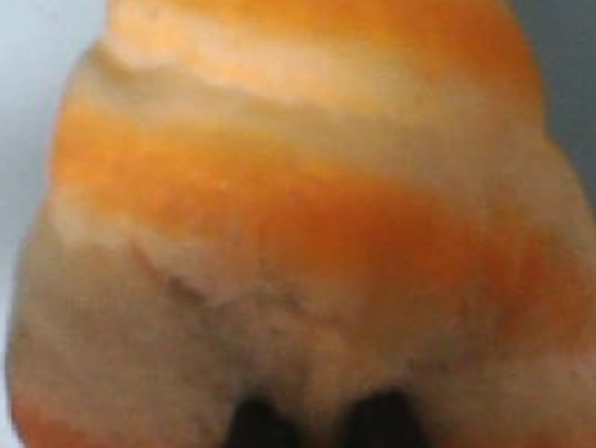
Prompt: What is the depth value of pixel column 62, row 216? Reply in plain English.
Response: The distance between the lens and pixel column 62, row 216 is 12 centimeters.

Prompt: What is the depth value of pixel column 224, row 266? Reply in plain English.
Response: The distance between the lens and pixel column 224, row 266 is 11 centimeters.

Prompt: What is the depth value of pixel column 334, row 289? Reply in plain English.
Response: The distance between the lens and pixel column 334, row 289 is 11 centimeters.

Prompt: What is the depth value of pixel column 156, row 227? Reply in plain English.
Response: The distance between the lens and pixel column 156, row 227 is 11 centimeters.

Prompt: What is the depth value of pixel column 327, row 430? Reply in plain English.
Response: The distance between the lens and pixel column 327, row 430 is 11 centimeters.

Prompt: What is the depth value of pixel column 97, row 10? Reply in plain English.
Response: The distance between the lens and pixel column 97, row 10 is 17 centimeters.

